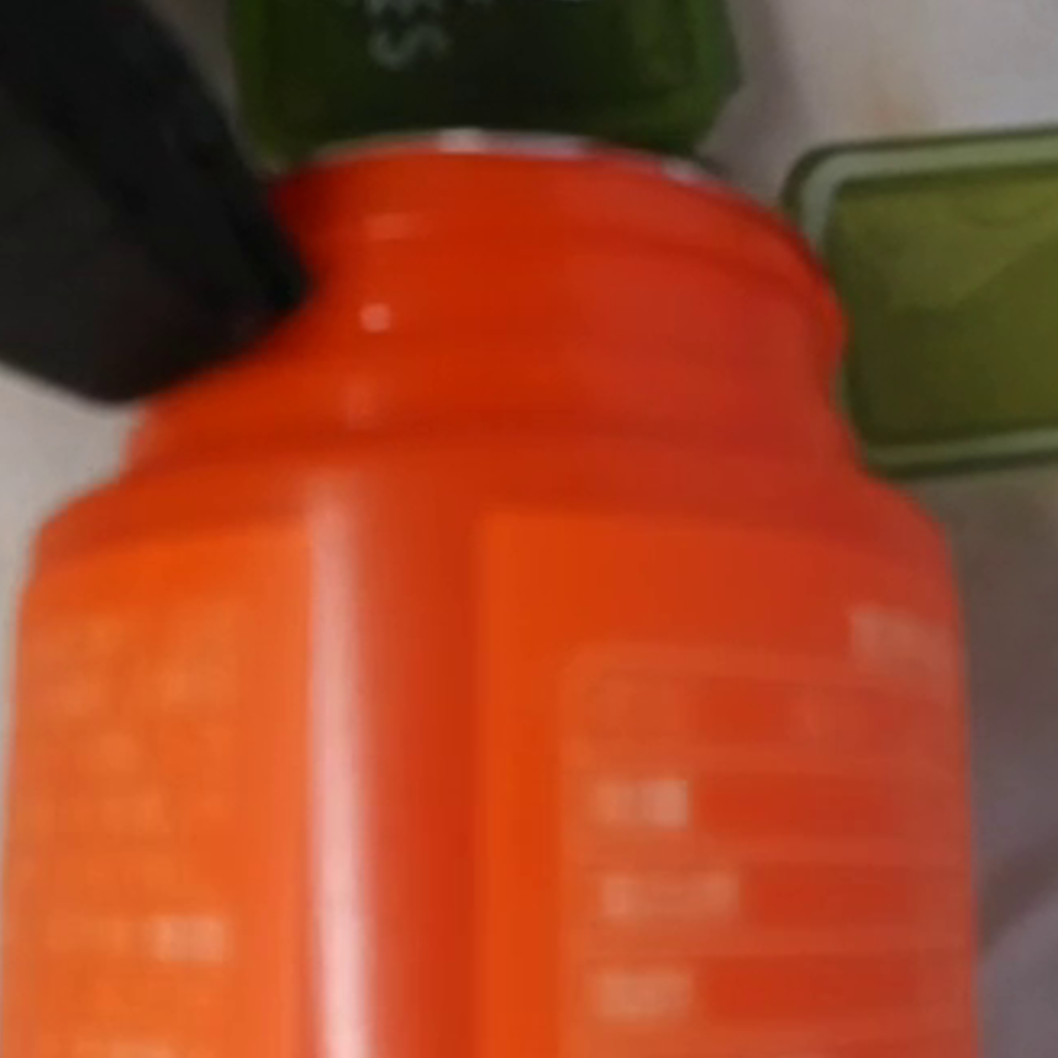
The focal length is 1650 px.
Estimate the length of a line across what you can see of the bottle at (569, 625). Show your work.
True span: about 4.6 cm
Endpoints: (24, 625), (956, 625)
Span in the image = 956 - 24 = 932 px
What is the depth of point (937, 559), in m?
0.080
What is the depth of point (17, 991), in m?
0.072
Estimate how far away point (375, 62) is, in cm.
13.2
